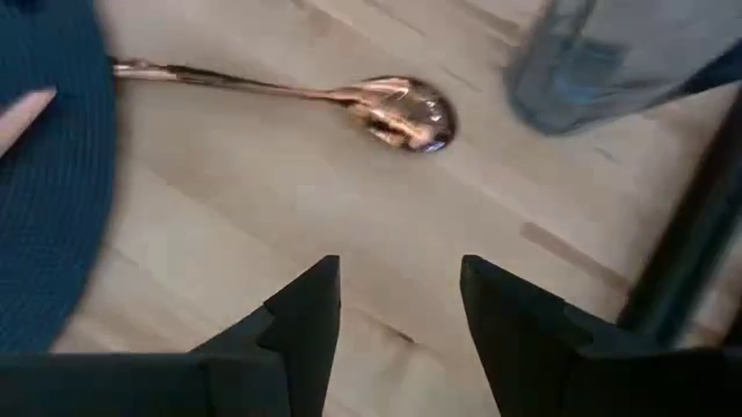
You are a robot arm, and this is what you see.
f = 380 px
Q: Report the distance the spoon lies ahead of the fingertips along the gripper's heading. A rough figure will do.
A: 5 in.
